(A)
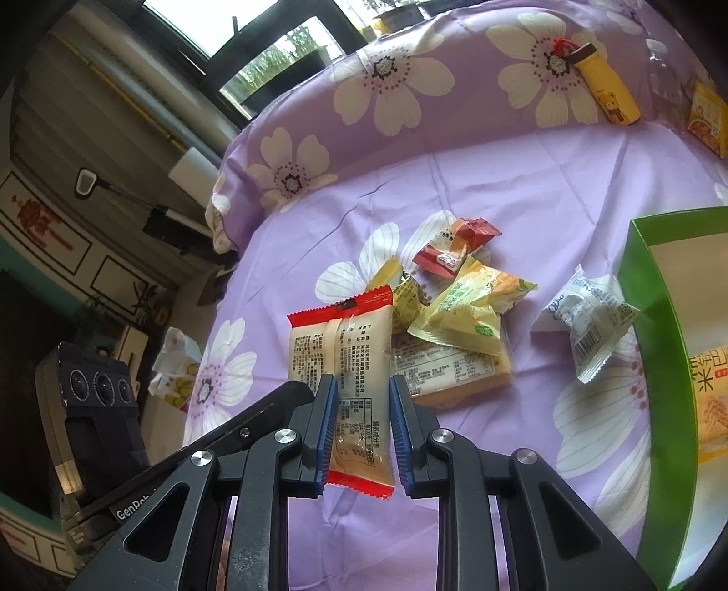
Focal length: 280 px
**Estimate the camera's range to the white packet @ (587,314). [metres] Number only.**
0.142

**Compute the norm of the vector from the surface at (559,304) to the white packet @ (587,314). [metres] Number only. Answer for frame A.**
0.025

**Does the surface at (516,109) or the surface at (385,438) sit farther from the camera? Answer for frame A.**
surface at (516,109)

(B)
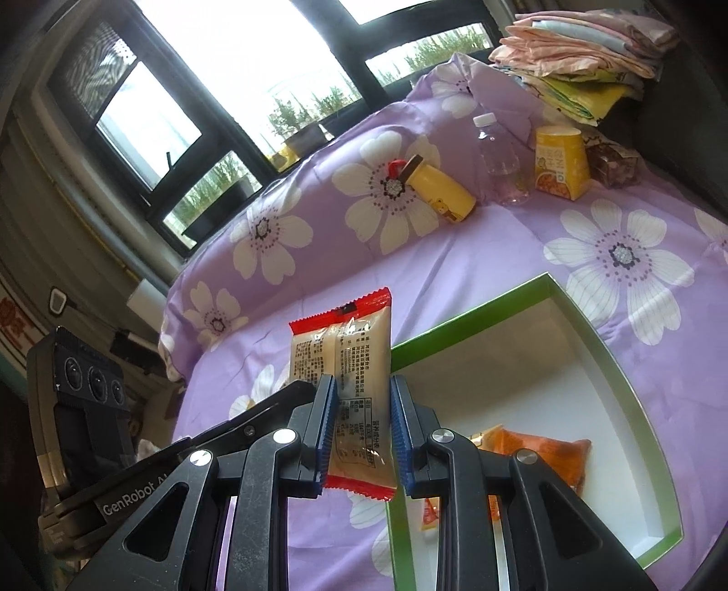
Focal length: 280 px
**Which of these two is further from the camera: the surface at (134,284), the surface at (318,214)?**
surface at (134,284)

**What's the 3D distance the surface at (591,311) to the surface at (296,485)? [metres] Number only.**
0.326

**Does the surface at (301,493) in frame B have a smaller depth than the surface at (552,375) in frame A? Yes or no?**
yes

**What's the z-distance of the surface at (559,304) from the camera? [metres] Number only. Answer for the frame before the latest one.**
0.164

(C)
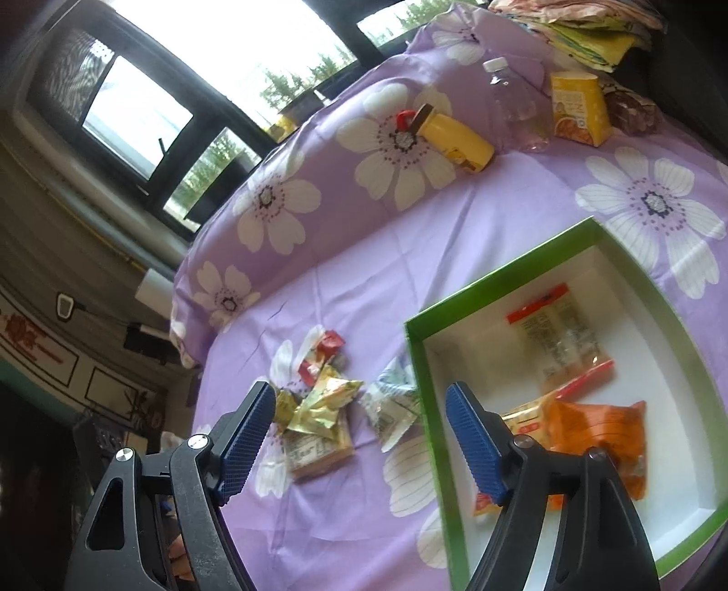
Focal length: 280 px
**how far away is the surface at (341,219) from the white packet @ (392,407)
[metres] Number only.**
0.389

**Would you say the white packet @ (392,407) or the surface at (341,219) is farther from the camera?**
surface at (341,219)

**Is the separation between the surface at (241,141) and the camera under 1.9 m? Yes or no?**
yes

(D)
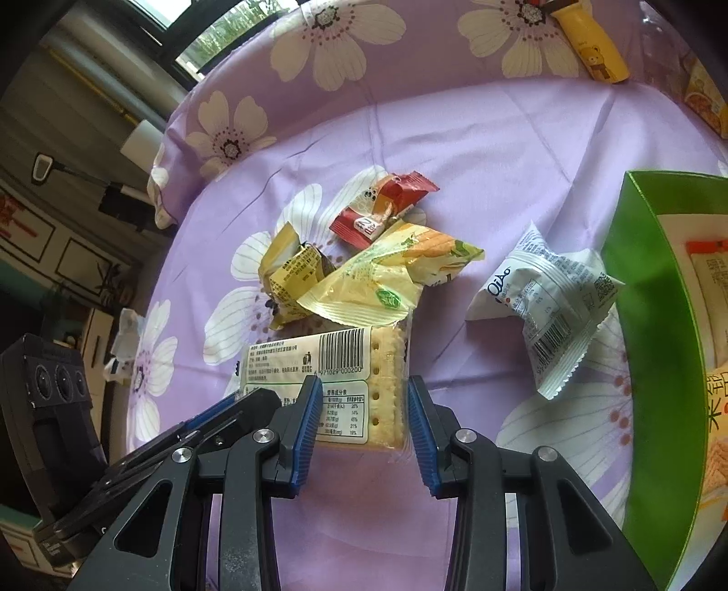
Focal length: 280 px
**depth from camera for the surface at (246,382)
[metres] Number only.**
0.153

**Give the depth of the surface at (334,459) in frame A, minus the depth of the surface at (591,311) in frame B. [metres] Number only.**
-0.115

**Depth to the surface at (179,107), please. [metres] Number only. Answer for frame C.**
0.782

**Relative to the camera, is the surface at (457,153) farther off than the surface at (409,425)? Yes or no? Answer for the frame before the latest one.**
yes

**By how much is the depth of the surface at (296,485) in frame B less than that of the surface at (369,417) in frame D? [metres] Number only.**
0.045

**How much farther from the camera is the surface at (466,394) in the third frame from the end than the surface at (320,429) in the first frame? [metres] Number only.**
0.186

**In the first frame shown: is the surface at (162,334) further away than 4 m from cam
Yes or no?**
no

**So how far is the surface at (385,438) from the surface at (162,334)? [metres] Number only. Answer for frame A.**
2.251

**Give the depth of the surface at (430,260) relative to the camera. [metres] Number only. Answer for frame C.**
0.357

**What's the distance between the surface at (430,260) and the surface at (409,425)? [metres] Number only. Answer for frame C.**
0.212

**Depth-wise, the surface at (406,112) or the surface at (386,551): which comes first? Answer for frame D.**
surface at (386,551)

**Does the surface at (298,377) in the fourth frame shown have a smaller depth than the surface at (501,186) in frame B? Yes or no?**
yes

